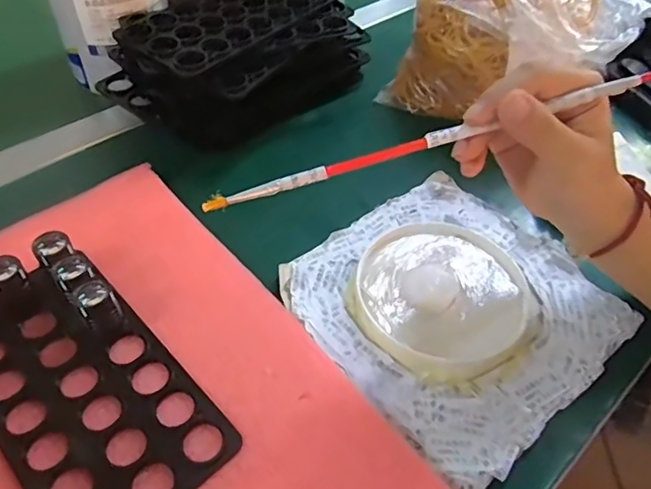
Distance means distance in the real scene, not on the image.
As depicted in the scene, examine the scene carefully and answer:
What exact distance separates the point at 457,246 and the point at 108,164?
305mm

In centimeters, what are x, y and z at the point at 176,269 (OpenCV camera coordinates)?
(-10.6, 1.8, 38.3)

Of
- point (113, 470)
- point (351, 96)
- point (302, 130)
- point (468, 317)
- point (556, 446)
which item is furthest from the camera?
point (351, 96)

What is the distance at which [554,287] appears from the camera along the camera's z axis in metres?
0.397

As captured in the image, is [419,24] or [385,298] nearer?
[385,298]

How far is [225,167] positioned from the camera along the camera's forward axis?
466 mm

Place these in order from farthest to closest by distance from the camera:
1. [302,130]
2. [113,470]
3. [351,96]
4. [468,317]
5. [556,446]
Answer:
[351,96]
[302,130]
[468,317]
[556,446]
[113,470]

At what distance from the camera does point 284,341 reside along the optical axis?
35.0 cm

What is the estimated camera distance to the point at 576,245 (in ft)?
1.134

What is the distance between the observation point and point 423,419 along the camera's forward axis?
32.5 centimetres

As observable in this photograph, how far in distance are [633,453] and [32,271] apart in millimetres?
713

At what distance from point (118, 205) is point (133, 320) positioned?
0.112 metres

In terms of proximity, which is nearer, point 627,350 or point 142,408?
point 142,408

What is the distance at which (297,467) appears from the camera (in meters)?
0.297

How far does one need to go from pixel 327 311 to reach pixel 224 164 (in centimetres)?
17.5

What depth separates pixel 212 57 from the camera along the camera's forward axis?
0.438 m

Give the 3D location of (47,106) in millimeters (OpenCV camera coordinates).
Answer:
(-406, -201, 781)

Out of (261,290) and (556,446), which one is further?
(261,290)

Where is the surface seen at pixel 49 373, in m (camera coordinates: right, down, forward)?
(-0.166, 0.078, 0.322)

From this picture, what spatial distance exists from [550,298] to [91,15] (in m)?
0.454

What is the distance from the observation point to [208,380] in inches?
12.91

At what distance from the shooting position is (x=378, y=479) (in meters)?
0.292

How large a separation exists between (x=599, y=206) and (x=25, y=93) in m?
0.766
